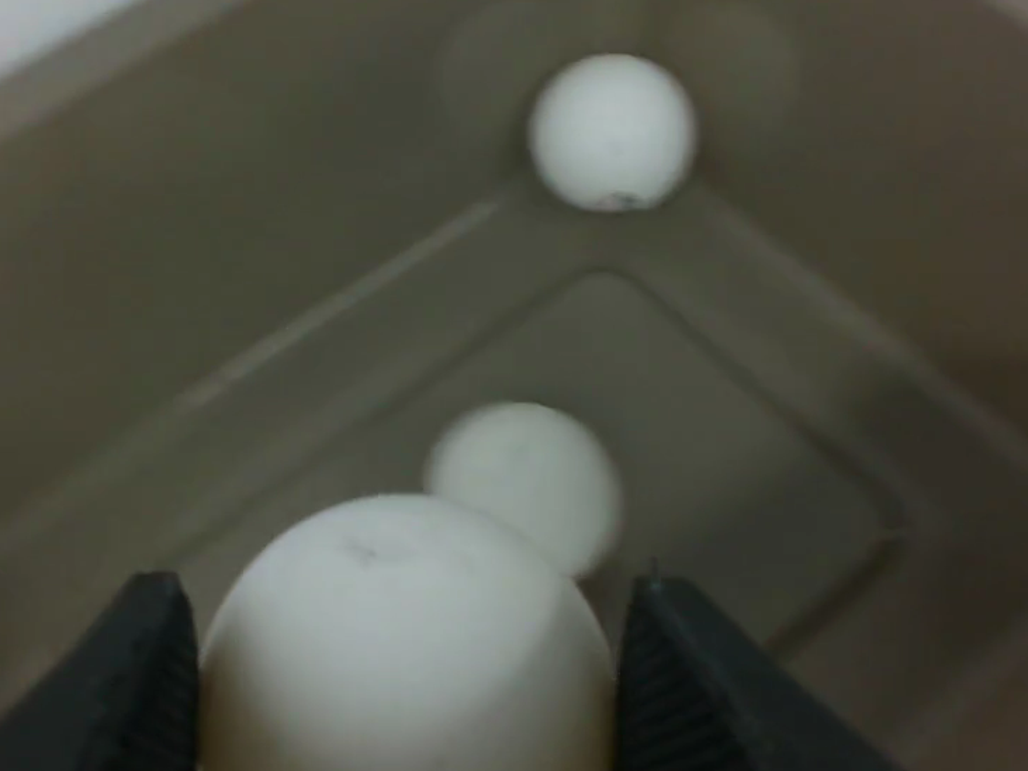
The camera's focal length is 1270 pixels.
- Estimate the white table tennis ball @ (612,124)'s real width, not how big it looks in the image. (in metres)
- Roughly 0.040 metres.
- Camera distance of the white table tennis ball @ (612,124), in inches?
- Roughly 11.8 inches.
